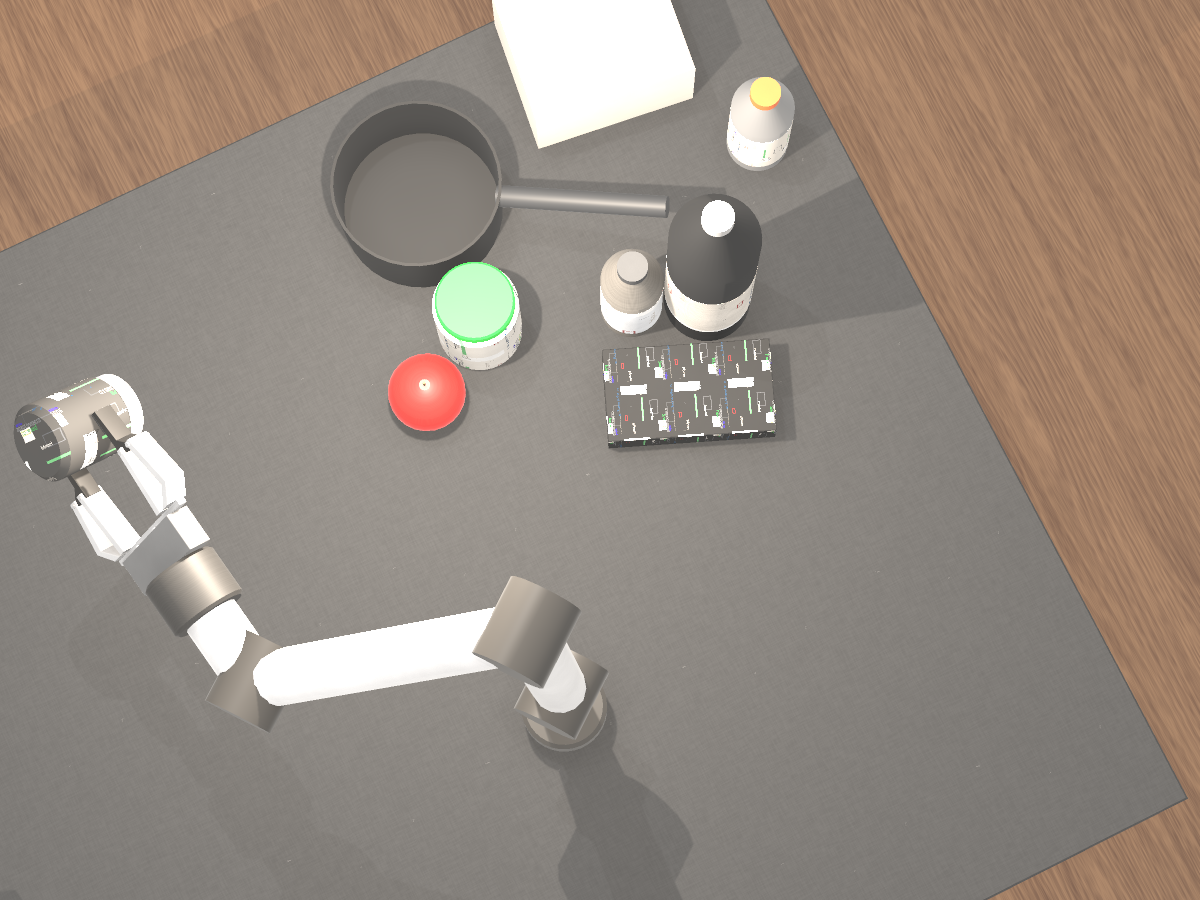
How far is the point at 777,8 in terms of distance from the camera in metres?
3.628

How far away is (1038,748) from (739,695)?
298 millimetres

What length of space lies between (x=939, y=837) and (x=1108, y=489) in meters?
0.875

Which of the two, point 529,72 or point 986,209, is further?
point 986,209

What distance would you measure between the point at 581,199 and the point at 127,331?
486 mm

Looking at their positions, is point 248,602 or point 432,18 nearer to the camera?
point 248,602

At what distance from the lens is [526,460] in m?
2.828

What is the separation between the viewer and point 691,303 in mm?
2713

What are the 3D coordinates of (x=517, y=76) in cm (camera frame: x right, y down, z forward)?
(-8.3, -37.7, 284.2)

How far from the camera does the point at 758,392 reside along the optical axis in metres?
2.804

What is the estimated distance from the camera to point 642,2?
281.8 centimetres

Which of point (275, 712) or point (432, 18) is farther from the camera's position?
point (432, 18)

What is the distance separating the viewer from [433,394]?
9.087 feet

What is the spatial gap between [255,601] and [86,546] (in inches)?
7.05

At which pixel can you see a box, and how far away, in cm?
(689, 393), 280.4 cm

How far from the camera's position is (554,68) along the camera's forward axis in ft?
9.204

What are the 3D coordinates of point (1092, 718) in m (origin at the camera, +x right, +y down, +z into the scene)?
(0.486, 0.265, 2.777)

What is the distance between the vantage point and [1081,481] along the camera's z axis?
11.516ft
